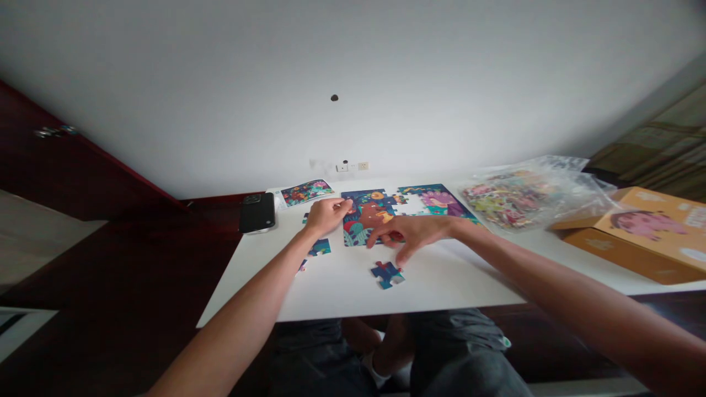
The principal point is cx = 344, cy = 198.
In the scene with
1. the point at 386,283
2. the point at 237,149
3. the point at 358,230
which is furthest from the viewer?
the point at 237,149

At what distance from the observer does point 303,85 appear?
1.182 m

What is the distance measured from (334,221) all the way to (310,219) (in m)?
0.058

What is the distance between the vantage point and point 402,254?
0.967ft

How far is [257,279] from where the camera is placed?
0.913ft

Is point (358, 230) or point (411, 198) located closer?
point (358, 230)

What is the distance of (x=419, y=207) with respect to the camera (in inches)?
17.53

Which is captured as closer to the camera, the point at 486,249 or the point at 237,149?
the point at 486,249

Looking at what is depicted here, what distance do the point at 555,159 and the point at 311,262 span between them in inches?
24.77

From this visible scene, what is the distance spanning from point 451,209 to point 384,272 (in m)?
0.264

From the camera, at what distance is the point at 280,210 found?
494 mm

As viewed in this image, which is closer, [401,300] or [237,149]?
[401,300]

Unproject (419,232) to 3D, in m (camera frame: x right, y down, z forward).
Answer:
(0.129, 0.078, 0.292)

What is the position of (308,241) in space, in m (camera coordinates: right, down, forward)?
(-0.069, 0.114, 0.334)

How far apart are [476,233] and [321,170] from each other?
4.205 feet

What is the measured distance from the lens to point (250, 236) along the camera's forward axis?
1.385 feet

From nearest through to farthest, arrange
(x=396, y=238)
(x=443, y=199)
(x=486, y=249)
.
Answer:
(x=486, y=249) < (x=396, y=238) < (x=443, y=199)

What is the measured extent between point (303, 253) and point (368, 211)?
8.23 inches

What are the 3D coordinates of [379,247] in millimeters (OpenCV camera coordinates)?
(74, 137, 359)

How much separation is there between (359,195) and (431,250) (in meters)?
0.258

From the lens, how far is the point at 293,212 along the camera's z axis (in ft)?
1.571

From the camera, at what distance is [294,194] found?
552 mm

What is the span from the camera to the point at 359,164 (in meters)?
1.373
